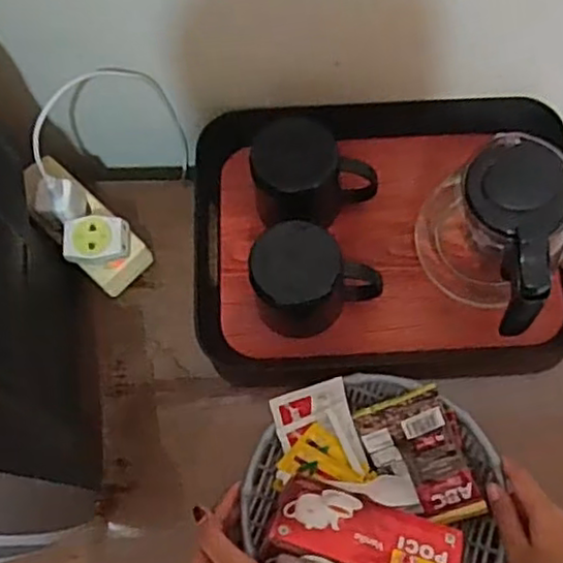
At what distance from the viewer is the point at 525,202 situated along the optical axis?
55.3 centimetres

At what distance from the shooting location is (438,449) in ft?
1.84

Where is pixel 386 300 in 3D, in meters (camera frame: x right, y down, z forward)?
(0.099, 0.017, 0.649)

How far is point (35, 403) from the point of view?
492mm

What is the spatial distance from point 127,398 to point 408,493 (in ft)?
0.90

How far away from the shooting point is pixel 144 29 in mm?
623

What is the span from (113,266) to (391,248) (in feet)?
0.84

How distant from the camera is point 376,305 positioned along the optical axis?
0.65 m

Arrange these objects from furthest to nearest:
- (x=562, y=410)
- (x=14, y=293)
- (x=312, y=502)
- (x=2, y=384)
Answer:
(x=562, y=410) → (x=312, y=502) → (x=14, y=293) → (x=2, y=384)

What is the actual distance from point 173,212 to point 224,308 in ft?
0.40

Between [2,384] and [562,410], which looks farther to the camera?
[562,410]

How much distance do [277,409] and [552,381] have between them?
25.3 cm

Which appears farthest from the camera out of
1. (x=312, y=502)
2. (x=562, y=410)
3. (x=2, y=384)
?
(x=562, y=410)

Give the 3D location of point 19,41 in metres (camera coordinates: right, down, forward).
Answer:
(-0.229, -0.210, 0.618)

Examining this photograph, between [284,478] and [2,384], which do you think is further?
[284,478]

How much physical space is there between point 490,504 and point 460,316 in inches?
6.82

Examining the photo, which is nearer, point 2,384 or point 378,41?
point 2,384

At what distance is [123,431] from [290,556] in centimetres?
21.8

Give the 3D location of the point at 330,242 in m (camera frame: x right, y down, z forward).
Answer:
(0.040, -0.032, 0.571)

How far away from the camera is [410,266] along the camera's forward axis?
650mm

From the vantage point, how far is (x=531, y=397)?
0.62 metres

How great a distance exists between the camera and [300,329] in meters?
0.63

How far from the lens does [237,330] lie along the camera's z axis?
64.8 centimetres
